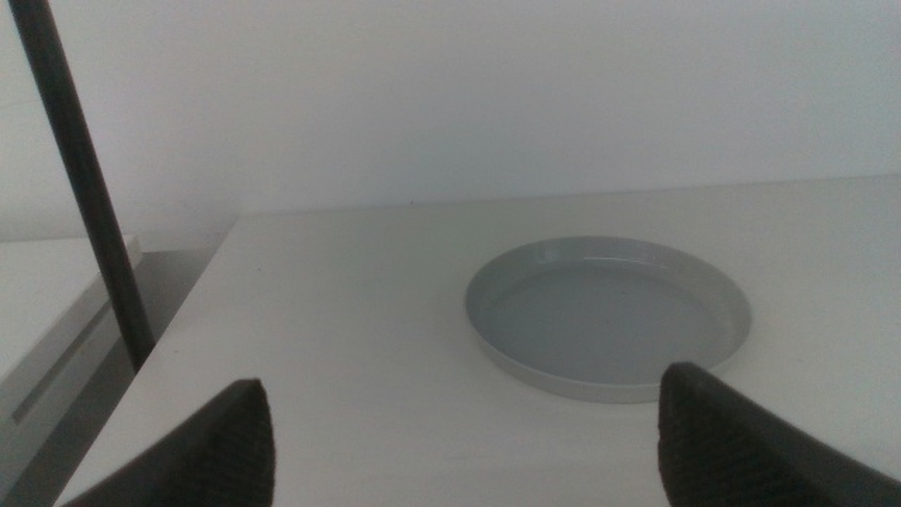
Is the grey bowl near [596, 309] further left than the gripper is? Answer in JSON. -> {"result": false}
How far ahead of the fingertips is the grey bowl near [596, 309], measured along the gripper's pointing direction? Answer in millimetres. Answer in JSON. -> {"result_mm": 305}
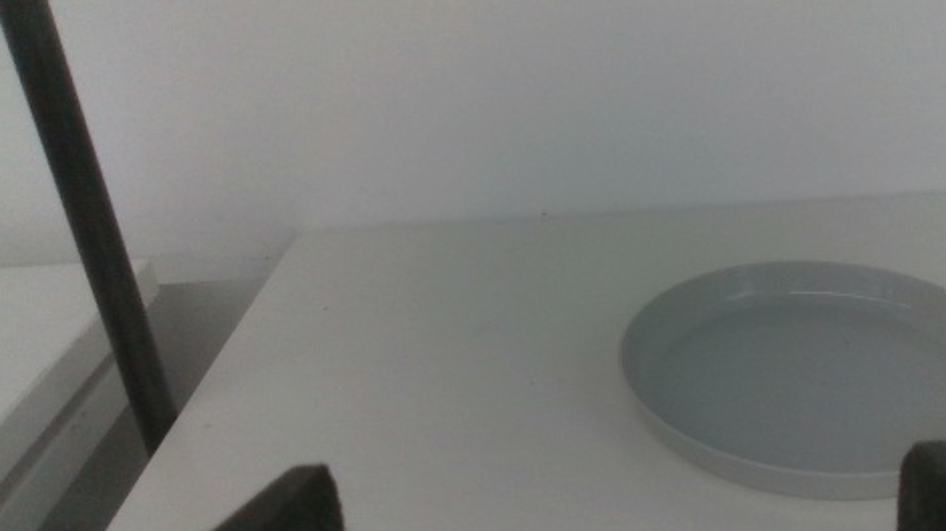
Is the grey bowl near [808, 365] further left than the gripper is? Answer in JSON. -> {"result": false}
How far ahead of the fingertips is the grey bowl near [808, 365], measured along the gripper's pointing direction? Answer in millimetres. Answer in JSON. -> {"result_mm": 305}
